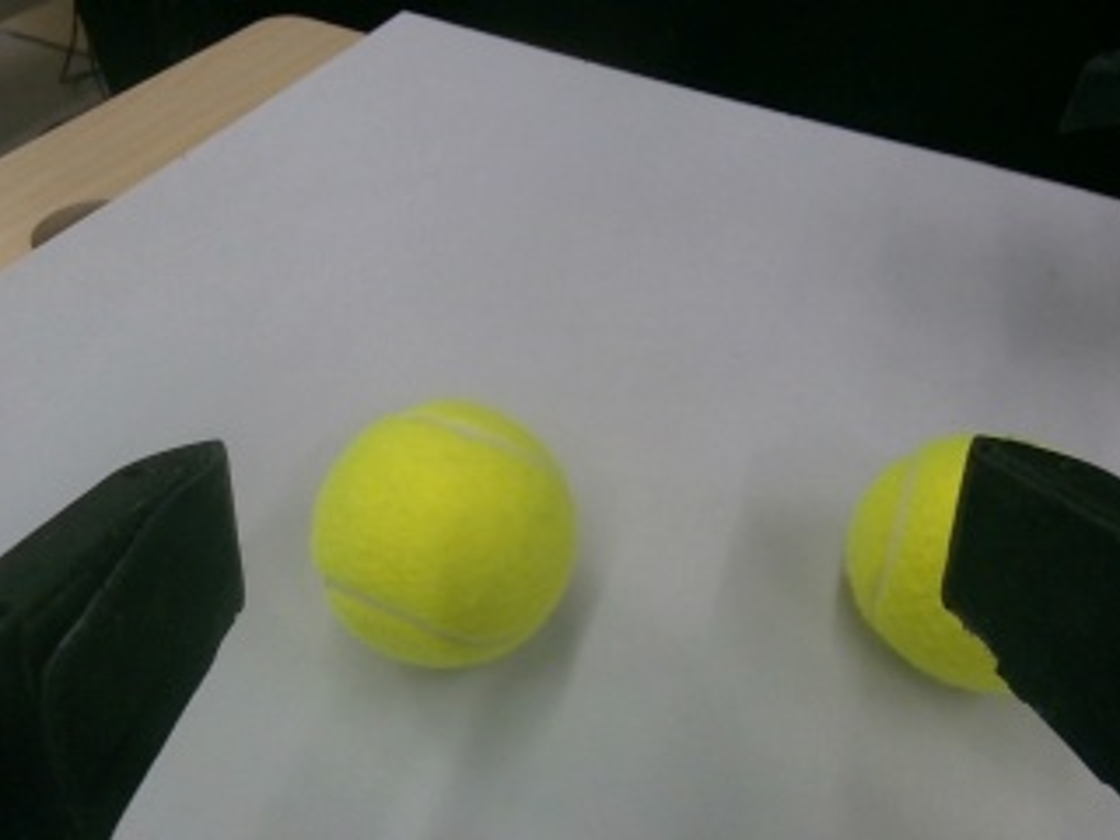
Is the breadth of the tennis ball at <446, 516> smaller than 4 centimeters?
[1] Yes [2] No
[2] No
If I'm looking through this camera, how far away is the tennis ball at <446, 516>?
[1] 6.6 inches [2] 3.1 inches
[1] 6.6 inches
